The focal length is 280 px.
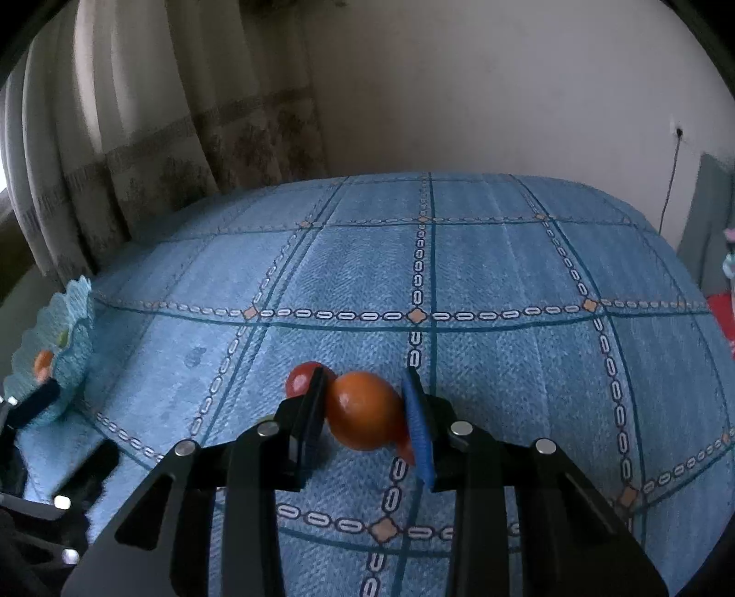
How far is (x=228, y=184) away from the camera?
0.596 metres

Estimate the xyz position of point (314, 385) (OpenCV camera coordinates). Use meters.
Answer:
(-0.019, 0.031, 0.102)

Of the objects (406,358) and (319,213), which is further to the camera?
(319,213)

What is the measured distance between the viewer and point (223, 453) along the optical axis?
6.8cm

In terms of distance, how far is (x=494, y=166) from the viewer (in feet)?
2.845

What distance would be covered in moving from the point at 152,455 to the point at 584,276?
33.9 cm

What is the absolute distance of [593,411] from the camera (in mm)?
109

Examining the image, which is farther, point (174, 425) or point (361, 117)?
point (361, 117)

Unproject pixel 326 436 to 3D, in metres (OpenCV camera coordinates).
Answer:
(-0.020, 0.069, 0.135)

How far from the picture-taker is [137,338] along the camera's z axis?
0.671 feet

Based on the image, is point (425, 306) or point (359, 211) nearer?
point (425, 306)

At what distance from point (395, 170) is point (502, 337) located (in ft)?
3.222

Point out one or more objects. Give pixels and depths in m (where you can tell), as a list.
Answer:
- basket [69, 331]
- orange fruit [365, 411]: 0.104 m
- red fruit [301, 377]: 0.132 m

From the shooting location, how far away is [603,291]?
0.516ft

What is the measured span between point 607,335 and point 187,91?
0.766 meters

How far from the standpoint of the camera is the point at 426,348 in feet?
0.543

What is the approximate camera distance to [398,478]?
11.5 centimetres

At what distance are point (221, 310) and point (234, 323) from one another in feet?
0.077
